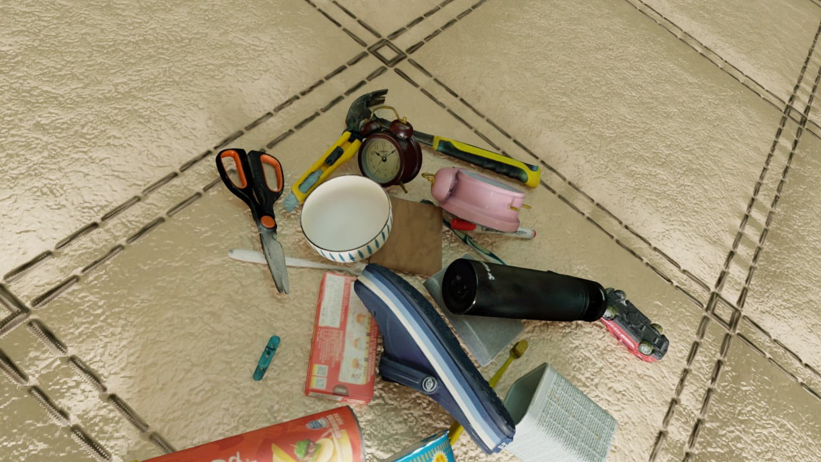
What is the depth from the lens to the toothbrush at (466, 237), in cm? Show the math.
Edges: (421, 200), (497, 263)
Real size parallel to the image plane ≈ 14.3 cm
Size in pixels = √((497 − 421)² + (263 − 200)²) = 99 px
Focal length ≈ 590 px
Depth = focal length × real size / size in pixels = 590 × 14.3 / 99 = 85.2 cm
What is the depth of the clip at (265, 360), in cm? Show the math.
Edges: (277, 335), (255, 380)
Real size parallel to the image plane ≈ 5.6 cm
Size in pixels = √((277 − 255)² + (380 − 335)²) = 50 px
Depth = focal length × real size / size in pixels = 590 × 5.6 / 50 = 66.1 cm
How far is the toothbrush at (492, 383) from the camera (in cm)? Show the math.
Edges: (525, 340), (449, 439)
Real size parallel to the image plane ≈ 15.6 cm
Size in pixels = √((525 − 449)² + (439 − 340)²) = 125 px
Depth = focal length × real size / size in pixels = 590 × 15.6 / 125 = 73.6 cm
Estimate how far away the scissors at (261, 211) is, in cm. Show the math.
Edges: (218, 153), (288, 293)
Real size parallel to the image plane ≈ 19.7 cm
Size in pixels = √((288 − 218)² + (293 − 153)²) = 157 px
Depth = focal length × real size / size in pixels = 590 × 19.7 / 157 = 74.0 cm
